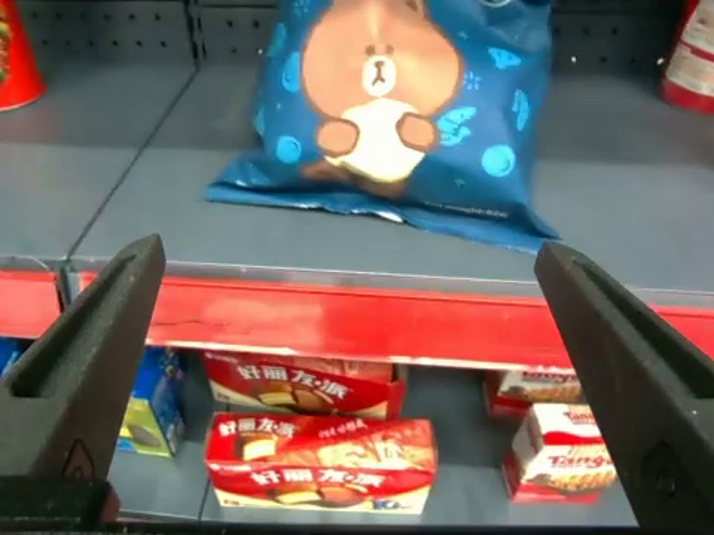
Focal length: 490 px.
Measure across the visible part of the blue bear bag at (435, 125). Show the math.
True size ≈ 17.2 cm
Endpoints: (255, 125), (534, 125)
Apparent size = 534 − 255 = 279 px
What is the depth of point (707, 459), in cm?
7.0
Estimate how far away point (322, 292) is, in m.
0.264
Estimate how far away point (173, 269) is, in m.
0.278
